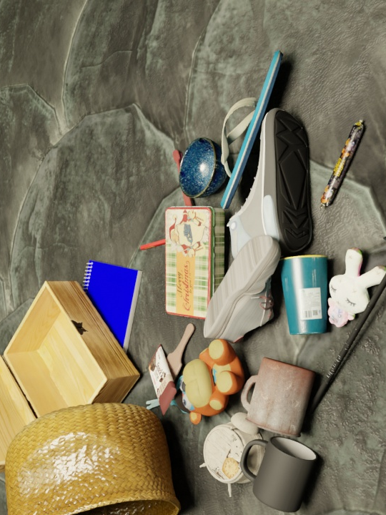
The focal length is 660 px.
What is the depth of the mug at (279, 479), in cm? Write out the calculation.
Edge pixels: (241, 456), (309, 480)
Actual span parallel to the image plane ≈ 11.3 cm
Span in pixels = √((309 - 241)² + (480 - 456)²) = 72 px
Distance from the camera = focal length · actual span / span in pixels = 660 · 11.3 / 72 = 103.6 cm
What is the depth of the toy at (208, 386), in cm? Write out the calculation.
Edge pixels: (183, 407), (238, 357)
Actual span parallel to the image plane ≈ 13.0 cm
Span in pixels = √((238 - 183)² + (407 - 357)²) = 74 px
Distance from the camera = focal length · actual span / span in pixels = 660 · 13.0 / 74 = 115.9 cm
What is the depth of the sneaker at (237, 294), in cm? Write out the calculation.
Edge pixels: (251, 239), (236, 341)
Actual span parallel to the image plane ≈ 17.2 cm
Span in pixels = √((251 - 236)² + (341 - 239)²) = 103 px
Distance from the camera = focal length · actual span / span in pixels = 660 · 17.2 / 103 = 110.2 cm
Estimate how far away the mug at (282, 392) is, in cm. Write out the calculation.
Edge pixels: (285, 362), (265, 430)
Actual span parallel to the image plane ≈ 11.2 cm
Span in pixels = √((285 - 265)² + (430 - 362)²) = 71 px
Distance from the camera = focal length · actual span / span in pixels = 660 · 11.2 / 71 = 104.1 cm
